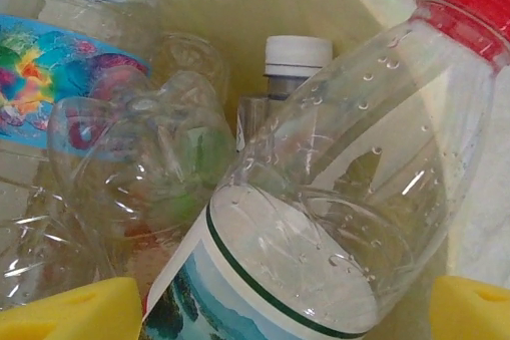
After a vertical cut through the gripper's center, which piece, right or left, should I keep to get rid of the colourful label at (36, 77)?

right

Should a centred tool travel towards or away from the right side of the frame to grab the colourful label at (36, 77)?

away from

